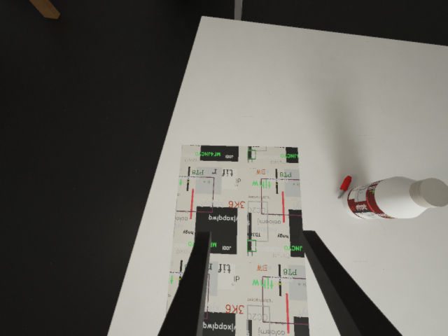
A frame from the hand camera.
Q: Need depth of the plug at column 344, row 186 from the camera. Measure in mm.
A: 326 millimeters
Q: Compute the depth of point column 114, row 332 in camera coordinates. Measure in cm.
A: 29.3 centimeters
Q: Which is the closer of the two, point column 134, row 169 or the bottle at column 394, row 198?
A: the bottle at column 394, row 198
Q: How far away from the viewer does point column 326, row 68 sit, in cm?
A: 39.7 centimeters
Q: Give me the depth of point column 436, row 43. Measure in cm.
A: 132.4 centimeters
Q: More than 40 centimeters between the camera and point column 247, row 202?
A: no
